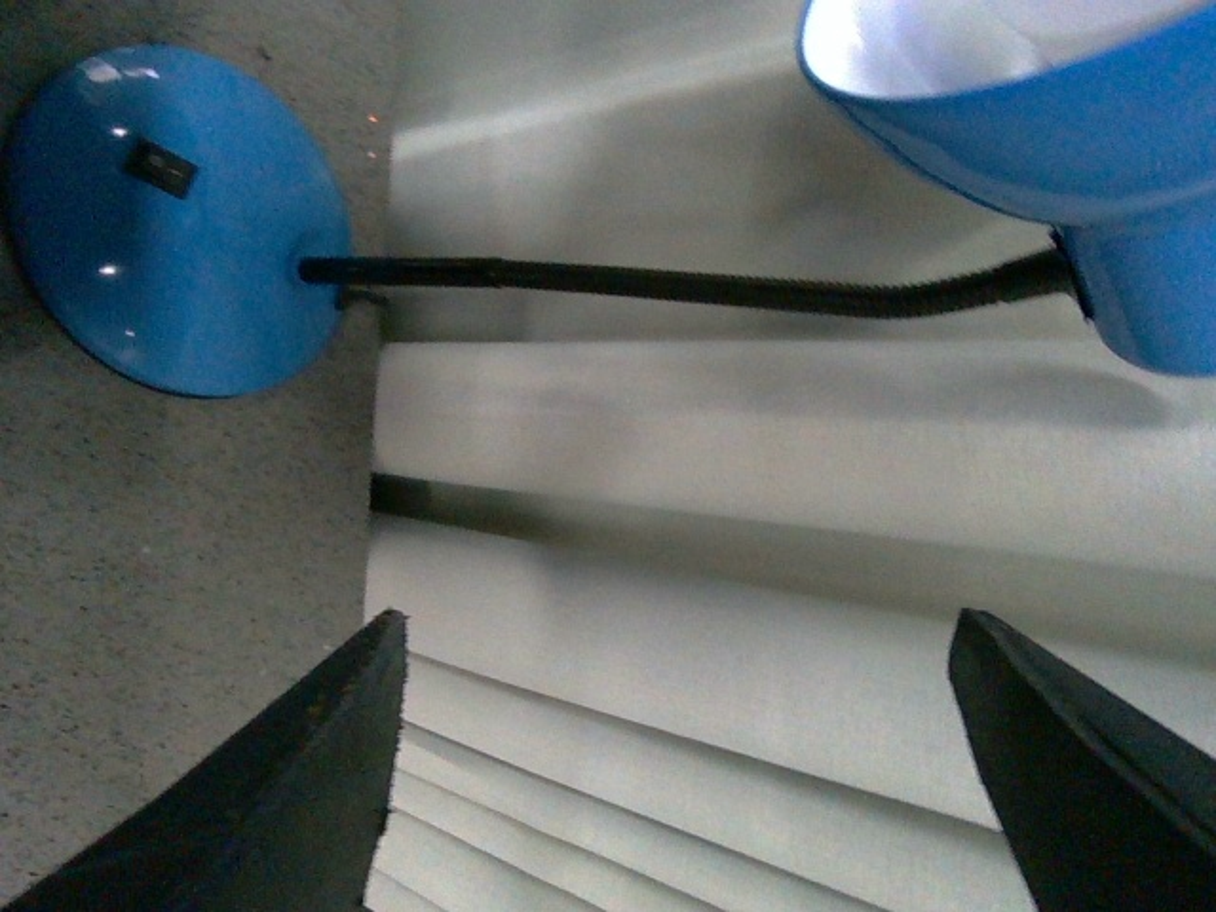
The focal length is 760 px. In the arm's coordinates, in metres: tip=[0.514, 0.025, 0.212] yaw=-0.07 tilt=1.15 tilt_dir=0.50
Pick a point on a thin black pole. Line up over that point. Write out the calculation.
Thin black pole: pixel (1040, 274)
Spot straight below the gripper: left of the image
Offset right in the image ≈ 0.125 m
Offset up in the image ≈ 0.071 m
Image right, in the arm's axes = (cos(yaw), sin(yaw)) = (cos(-0.07), sin(-0.07)) = (0.998, -0.070)
Image up, in the arm's axes = (-sin(yaw), cos(yaw)) = (0.070, 0.998)
Move = offset right × image right + offset up × image up = 0.125 × (0.998, -0.070) + 0.071 × (0.070, 0.998) = (0.130, 0.062) m
New position = tip + move = (0.514, 0.025) + (0.130, 0.062) = (0.644, 0.087) m
Distance to move = √(0.130² + 0.062²) = 0.144 m
Already lined up (within 0.02 m)? 0.144 ≥ 0.02, so no
